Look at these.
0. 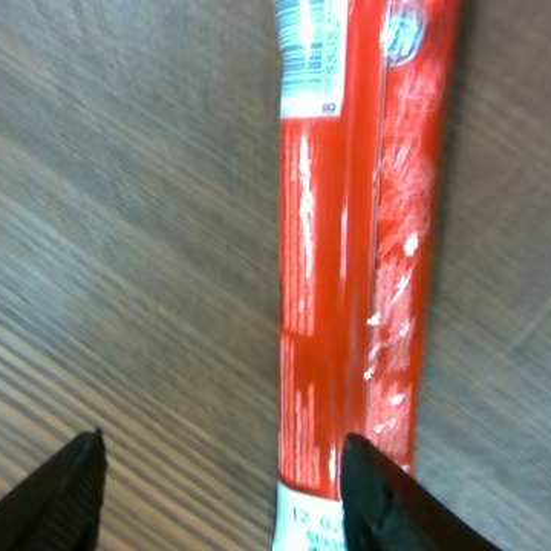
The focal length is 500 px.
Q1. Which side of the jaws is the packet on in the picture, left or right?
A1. Right

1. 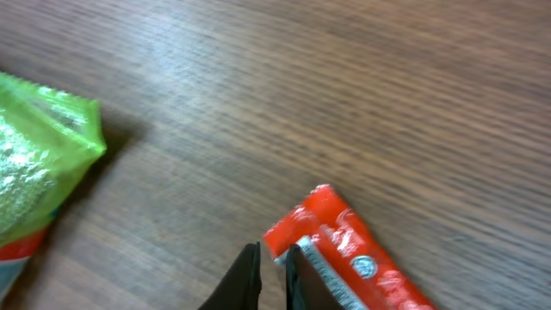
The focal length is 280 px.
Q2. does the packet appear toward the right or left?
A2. Left

